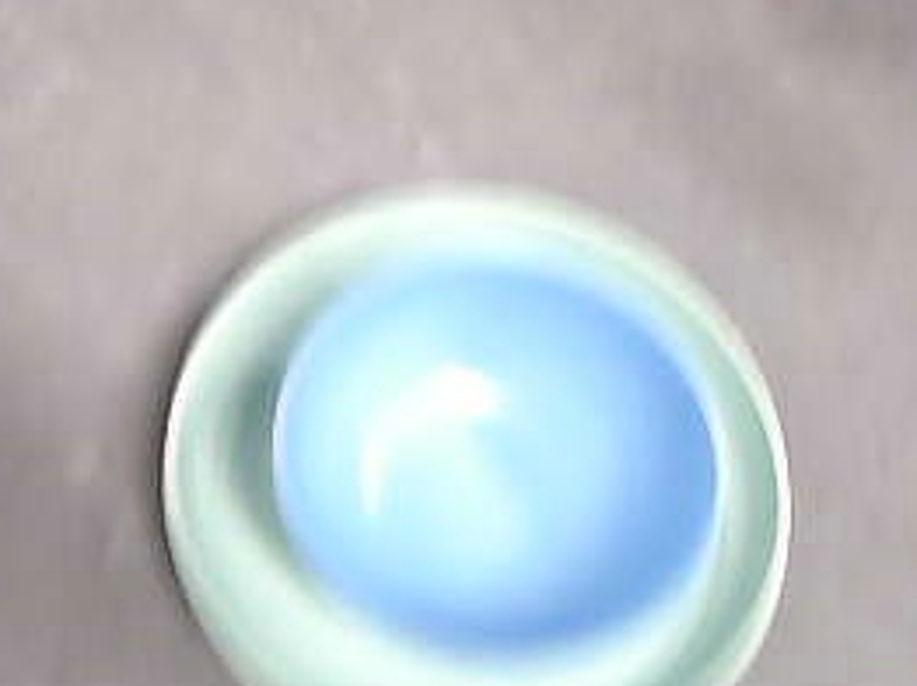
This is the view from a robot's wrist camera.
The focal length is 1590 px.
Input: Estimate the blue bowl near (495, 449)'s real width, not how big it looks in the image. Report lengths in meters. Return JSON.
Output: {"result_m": 0.137}
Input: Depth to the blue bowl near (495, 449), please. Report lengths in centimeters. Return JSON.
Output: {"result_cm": 52.8}
